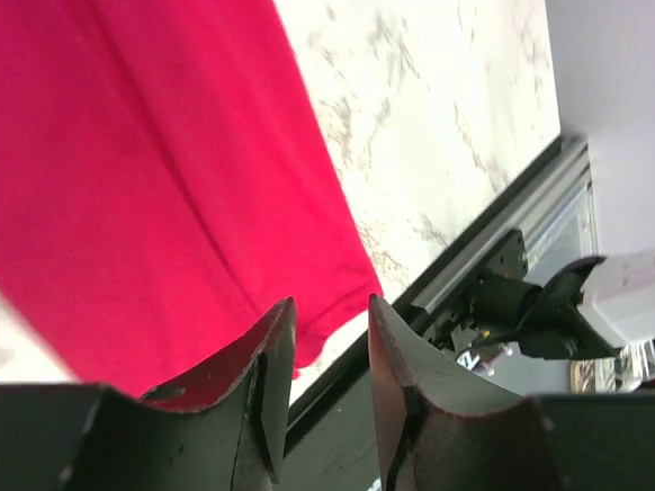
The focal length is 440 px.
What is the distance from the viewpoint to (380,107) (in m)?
0.364

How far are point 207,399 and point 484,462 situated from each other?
0.042 m

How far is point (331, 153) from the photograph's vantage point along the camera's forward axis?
0.340 m

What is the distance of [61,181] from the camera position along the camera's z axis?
0.228 meters

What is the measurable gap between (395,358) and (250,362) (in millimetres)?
31

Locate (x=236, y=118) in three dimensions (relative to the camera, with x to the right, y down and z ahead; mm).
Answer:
(-58, -81, 283)

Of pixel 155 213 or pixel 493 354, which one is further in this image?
pixel 493 354

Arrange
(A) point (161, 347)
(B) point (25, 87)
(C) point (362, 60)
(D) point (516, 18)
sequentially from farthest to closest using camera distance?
(D) point (516, 18)
(C) point (362, 60)
(A) point (161, 347)
(B) point (25, 87)

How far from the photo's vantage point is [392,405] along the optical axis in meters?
0.094

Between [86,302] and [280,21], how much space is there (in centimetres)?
21.0

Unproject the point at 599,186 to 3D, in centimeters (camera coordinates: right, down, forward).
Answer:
(40.5, -8.8, 64.7)

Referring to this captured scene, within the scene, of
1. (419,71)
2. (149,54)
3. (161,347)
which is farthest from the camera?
(419,71)

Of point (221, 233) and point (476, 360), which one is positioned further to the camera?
point (476, 360)

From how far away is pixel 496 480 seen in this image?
4.3 centimetres

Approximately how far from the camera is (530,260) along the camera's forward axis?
1.858 ft

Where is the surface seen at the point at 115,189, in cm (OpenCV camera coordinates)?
(-11.7, -3.1, 24.5)

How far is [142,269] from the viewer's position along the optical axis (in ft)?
0.858

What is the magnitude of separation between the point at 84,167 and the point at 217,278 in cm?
10.3

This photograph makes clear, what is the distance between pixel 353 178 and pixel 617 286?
224 millimetres

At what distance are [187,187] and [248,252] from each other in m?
0.061

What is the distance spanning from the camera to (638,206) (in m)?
0.624

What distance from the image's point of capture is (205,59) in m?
0.262

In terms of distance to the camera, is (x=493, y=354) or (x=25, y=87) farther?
(x=493, y=354)
